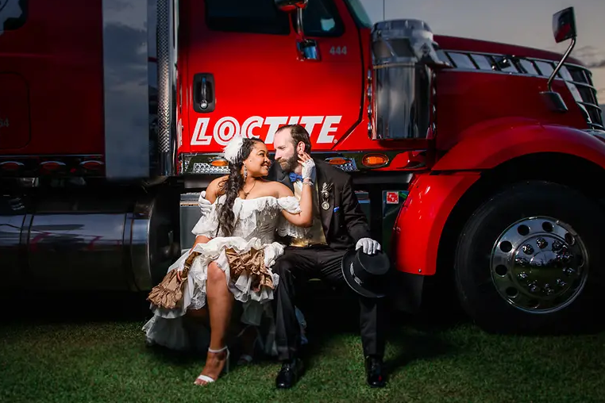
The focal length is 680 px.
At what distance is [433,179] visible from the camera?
4035 mm

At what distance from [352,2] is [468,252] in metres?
1.68

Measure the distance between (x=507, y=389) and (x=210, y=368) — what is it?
4.69 feet

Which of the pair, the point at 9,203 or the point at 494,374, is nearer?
the point at 494,374

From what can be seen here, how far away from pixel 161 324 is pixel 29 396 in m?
0.74

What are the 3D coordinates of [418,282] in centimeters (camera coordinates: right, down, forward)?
(66, 46, 392)

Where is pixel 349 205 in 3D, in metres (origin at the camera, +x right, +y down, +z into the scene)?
(0.26, 0.02, 3.78)

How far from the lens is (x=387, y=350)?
3.87 metres

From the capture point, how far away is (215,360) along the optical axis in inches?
135

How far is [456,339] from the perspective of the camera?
4093 mm

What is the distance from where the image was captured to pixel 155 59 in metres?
3.99

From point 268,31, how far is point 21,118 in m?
1.56

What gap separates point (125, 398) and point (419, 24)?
8.53 feet

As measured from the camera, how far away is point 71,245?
13.6ft

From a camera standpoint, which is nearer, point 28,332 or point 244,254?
point 244,254

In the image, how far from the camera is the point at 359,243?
341cm

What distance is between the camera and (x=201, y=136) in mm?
4047

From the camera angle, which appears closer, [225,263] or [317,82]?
[225,263]

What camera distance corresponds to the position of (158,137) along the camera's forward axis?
13.2 ft

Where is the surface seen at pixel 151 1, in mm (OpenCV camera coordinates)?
(-889, -1174, 3964)

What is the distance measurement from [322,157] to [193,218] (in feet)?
2.84
